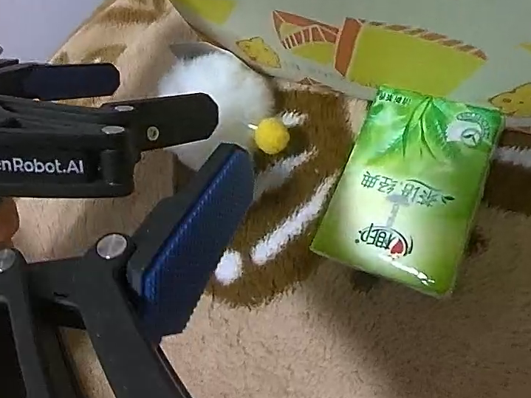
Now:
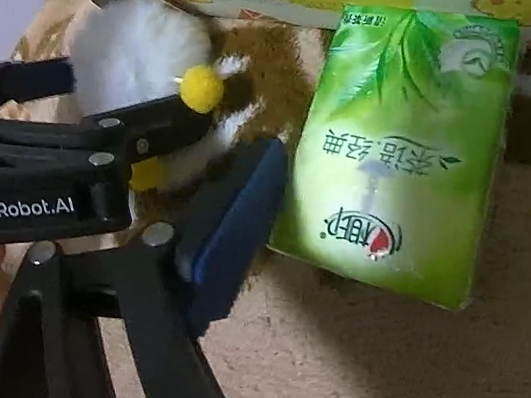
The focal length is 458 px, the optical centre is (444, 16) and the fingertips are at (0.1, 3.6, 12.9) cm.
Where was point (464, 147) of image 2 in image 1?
[457, 191]
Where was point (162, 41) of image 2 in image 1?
[240, 93]
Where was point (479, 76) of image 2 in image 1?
[472, 146]
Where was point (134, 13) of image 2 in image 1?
[217, 67]
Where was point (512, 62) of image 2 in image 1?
[494, 139]
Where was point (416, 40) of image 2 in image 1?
[431, 117]
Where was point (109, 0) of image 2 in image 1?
[192, 53]
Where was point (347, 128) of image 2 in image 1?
[379, 171]
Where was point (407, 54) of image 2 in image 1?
[424, 126]
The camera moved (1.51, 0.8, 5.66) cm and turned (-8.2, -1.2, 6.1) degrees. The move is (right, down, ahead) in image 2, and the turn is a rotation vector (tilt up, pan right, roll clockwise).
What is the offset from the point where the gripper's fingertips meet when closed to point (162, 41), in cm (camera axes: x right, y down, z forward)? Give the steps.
Match in image 1: (240, 93)
Lens distortion: too large to triangulate
Estimated depth ~ 14.0 cm
Right of the camera ~ -10.1 cm
Down from the camera ~ 0.9 cm
From the fingertips = (right, down, depth) - fingertips = (-10.1, 0.9, 14.0) - (0.1, 3.6, 12.9) = (-10.2, -2.7, 1.1) cm
Between the fingers? no
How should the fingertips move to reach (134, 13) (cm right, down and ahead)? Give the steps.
Match in image 1: (217, 67)
Lens distortion: too large to triangulate
Estimated depth ~ 14.1 cm
Right of the camera ~ -11.5 cm
Down from the camera ~ -0.1 cm
From the fingertips = (right, down, depth) - fingertips = (-11.5, -0.1, 14.1) - (0.1, 3.6, 12.9) = (-11.6, -3.7, 1.2) cm
Between the fingers? no
